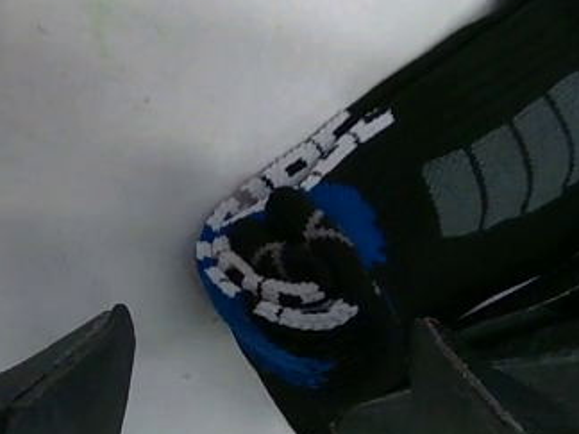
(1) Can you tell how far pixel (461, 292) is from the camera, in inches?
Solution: Around 8.4 in
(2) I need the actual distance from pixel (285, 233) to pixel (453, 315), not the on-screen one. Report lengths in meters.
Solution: Around 0.075 m
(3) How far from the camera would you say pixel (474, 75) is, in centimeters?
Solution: Around 19.5 cm
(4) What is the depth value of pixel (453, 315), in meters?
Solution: Around 0.216 m
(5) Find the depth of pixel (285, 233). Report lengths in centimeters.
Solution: Around 16.9 cm
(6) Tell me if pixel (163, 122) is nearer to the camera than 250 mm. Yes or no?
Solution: Yes
